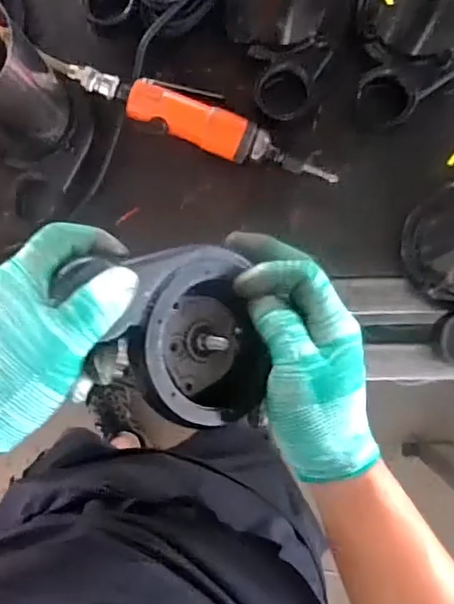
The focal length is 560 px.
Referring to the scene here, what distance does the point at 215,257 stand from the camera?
37.1 centimetres

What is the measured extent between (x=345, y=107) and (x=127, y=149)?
21.8cm

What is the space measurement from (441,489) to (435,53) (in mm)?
948

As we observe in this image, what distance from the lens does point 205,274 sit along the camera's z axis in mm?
366

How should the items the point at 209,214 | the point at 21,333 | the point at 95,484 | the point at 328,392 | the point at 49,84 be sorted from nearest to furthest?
the point at 21,333, the point at 328,392, the point at 95,484, the point at 49,84, the point at 209,214

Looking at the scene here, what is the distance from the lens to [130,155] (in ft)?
1.842

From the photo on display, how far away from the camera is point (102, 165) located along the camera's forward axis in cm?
56.0

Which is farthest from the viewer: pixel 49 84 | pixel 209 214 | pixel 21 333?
pixel 209 214

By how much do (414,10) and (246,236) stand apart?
26.3 centimetres

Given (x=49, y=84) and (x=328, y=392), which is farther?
(x=49, y=84)

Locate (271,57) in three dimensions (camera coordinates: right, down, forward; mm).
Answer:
(40, -230, 537)

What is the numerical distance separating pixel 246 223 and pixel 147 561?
34.7 centimetres

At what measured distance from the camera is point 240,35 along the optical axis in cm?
54.7

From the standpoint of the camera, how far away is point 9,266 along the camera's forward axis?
1.012ft

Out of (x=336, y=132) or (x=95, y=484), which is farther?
(x=336, y=132)

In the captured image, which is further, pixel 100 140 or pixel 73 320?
pixel 100 140

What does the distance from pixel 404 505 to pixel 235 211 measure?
1.076 feet

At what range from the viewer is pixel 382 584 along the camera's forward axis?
34.9 cm

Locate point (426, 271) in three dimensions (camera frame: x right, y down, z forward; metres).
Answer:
(0.184, -0.027, 0.539)

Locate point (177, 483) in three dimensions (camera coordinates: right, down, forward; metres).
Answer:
(-0.043, 0.153, 0.463)

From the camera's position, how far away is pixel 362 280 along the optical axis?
582mm

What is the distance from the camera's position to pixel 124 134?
1.820 feet

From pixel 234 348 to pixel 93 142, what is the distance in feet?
0.921
